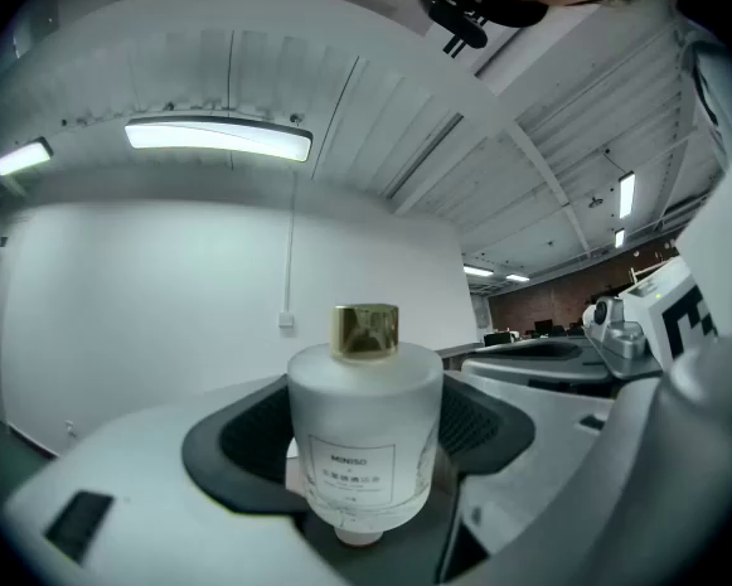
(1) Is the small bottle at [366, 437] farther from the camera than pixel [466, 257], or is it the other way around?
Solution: pixel [466, 257]
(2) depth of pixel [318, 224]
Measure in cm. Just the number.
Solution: 154.9
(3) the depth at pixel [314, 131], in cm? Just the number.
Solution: 115.9
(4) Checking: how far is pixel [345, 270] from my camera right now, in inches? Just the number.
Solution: 61.6
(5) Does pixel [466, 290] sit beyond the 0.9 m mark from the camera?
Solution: yes
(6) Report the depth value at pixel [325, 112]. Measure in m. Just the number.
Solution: 1.017
